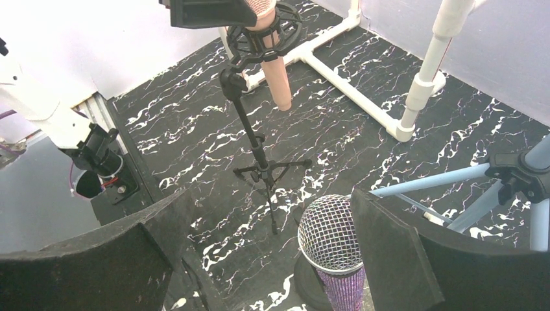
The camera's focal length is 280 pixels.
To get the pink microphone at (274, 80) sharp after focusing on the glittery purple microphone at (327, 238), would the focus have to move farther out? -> yes
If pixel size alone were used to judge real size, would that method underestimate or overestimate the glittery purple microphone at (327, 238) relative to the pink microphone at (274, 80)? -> overestimate
